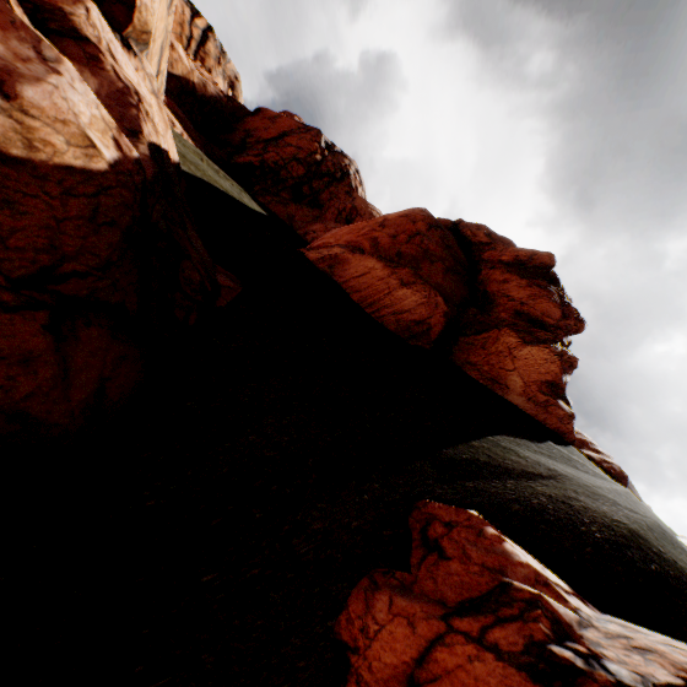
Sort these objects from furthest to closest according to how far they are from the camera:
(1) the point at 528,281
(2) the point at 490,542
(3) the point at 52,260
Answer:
(1) the point at 528,281
(3) the point at 52,260
(2) the point at 490,542

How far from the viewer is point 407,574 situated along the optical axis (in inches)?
199

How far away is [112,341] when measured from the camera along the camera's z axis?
22.1 ft

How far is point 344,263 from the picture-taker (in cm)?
1652

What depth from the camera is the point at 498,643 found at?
3.86 m

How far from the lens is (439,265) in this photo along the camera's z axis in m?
17.2

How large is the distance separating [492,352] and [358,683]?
1236cm

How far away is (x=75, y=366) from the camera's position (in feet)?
18.7

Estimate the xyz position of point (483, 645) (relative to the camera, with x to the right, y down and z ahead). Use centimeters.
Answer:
(139, 297, 387)

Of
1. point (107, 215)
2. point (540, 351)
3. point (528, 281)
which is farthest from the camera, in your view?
point (528, 281)

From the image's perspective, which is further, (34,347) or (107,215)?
(107,215)

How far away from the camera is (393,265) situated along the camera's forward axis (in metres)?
16.2

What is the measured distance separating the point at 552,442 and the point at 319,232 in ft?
71.3

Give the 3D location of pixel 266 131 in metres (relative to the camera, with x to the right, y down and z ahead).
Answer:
(-6.58, -18.32, 33.89)

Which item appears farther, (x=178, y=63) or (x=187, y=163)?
(x=178, y=63)

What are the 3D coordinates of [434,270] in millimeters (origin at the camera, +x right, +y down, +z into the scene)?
(4017, -3211, 17195)

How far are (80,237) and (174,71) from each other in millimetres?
28423

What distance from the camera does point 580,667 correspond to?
3.53 metres

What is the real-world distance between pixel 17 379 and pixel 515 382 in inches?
529

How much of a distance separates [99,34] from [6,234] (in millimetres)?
6319

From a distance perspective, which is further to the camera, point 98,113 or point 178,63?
point 178,63

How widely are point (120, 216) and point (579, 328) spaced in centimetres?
1718

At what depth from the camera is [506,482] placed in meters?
7.39
